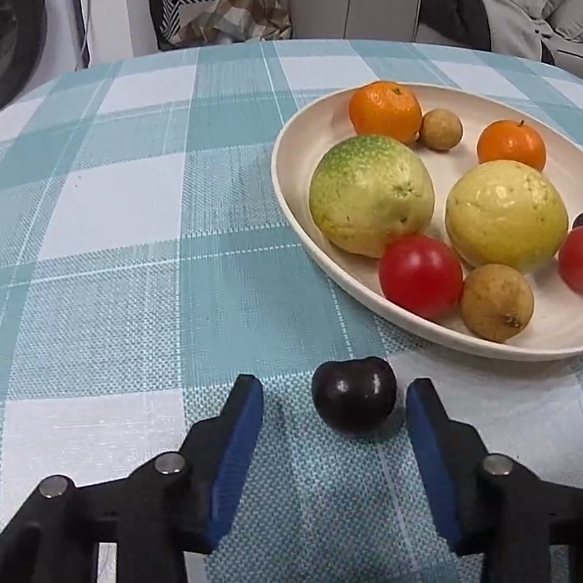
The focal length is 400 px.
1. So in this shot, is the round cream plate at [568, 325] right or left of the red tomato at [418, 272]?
right
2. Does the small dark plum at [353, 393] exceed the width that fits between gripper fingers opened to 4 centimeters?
no
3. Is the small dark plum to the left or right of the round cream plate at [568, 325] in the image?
left
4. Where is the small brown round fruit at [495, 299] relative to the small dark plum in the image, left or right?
right
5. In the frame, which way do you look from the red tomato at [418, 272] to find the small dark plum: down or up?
down
